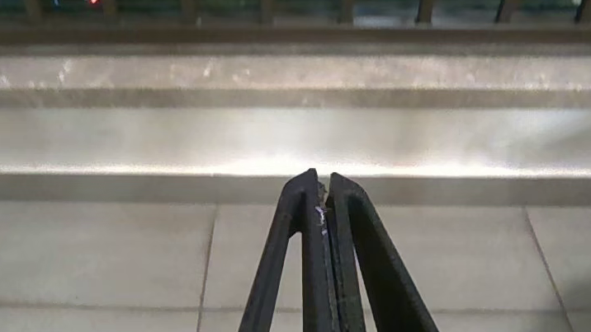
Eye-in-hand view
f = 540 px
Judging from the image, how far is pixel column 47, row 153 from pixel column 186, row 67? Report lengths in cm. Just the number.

30.9

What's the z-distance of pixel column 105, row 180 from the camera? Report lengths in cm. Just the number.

97.9

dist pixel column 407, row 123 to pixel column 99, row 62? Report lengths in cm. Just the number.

51.1

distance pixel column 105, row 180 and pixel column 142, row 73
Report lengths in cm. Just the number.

23.6

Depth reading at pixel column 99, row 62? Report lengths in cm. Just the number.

87.7

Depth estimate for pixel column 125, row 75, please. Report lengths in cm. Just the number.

85.4

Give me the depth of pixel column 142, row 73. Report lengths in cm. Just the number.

85.8

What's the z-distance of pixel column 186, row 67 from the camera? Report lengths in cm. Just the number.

86.9

